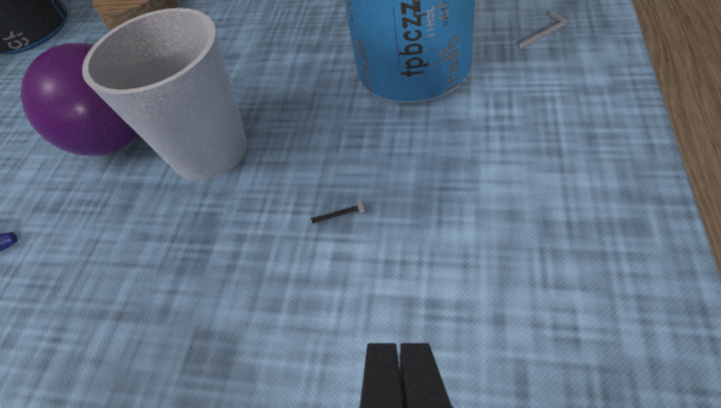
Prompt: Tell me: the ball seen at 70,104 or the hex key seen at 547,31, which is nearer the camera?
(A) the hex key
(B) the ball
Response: B

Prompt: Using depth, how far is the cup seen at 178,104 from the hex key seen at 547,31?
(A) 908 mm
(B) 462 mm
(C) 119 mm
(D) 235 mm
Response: D

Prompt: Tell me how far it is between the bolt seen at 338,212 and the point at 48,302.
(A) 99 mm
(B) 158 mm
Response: B

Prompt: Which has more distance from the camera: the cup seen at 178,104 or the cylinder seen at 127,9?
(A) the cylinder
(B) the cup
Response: A

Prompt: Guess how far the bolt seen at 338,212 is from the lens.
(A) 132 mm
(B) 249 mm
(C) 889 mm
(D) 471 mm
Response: B

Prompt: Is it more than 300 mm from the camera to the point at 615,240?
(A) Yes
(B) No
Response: B

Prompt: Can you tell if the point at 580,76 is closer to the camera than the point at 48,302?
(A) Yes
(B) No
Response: B

